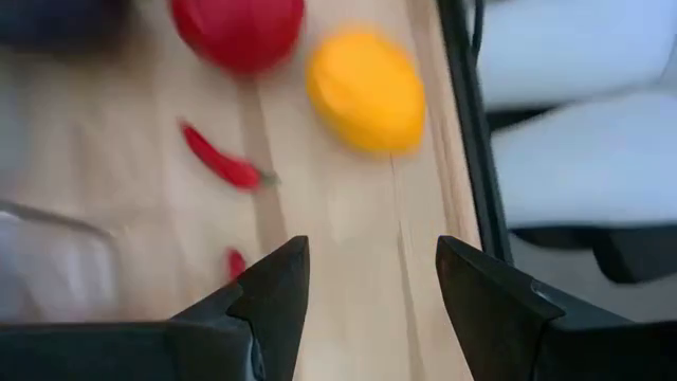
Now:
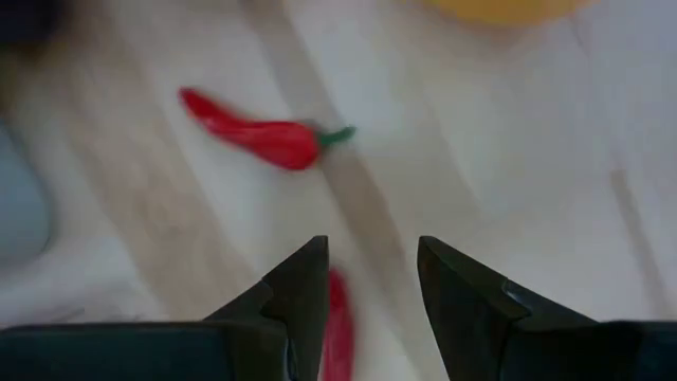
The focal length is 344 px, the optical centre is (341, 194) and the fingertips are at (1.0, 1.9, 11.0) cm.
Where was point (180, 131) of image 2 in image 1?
[166, 143]
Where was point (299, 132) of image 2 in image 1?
[248, 168]
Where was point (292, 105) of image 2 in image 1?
[247, 152]
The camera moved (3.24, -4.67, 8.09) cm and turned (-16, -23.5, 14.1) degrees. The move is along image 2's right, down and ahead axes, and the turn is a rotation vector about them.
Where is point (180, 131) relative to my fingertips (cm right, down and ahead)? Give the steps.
In image 1: (166, 143)
Lens distortion: small
Without the rotation = (166, 143) rotated by (16, 23.5, -14.1) degrees = (296, 77)
Parallax in x = 296 − 180 = 116 px
Pixels from centre = 296 − 341 = -45 px
Depth = (focal length × move right − pixels from centre × move ahead) / parallax = (344 × 3.24 − (-45) × 8.09) / 116 = (1114.56 − (-364.05)) / 116 = 1478.61 / 116 = 12.7 cm
Right of the camera = (x − centre x) × depth / focal length = (180 − 341) × 12.7 / 344 = -5.9 cm
Down from the camera = (y − centre y) × depth / focal length = (131 − 194) × 12.7 / 344 = -2.3 cm
Offset = (right, down, depth) − fingertips = (-5.9, -2.3, 12.7) − (1.0, 1.9, 11.0) = (-6.9, -4.2, 1.7) cm
Would closing now pinch that exact spot? no
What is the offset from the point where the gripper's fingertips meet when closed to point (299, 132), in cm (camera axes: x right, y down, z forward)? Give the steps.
In image 1: (248, 168)
Lens distortion: small
Without the rotation = (248, 168) rotated by (16, 23.5, -14.1) degrees = (374, 76)
Parallax in x = 374 − 299 = 75 px
Pixels from centre = 374 − 341 = 33 px
Depth = (focal length × move right − pixels from centre × move ahead) / parallax = (344 × 3.24 − 33 × 8.09) / 75 = (1114.56 − 266.97) / 75 = 847.59 / 75 = 11.3 cm
Right of the camera = (x − centre x) × depth / focal length = (299 − 341) × 11.3 / 344 = -1.4 cm
Down from the camera = (y − centre y) × depth / focal length = (132 − 194) × 11.3 / 344 = -2.0 cm
Offset = (right, down, depth) − fingertips = (-1.4, -2.0, 11.3) − (1.0, 1.9, 11.0) = (-2.4, -3.9, 0.3) cm
Would closing now pinch that exact spot? no
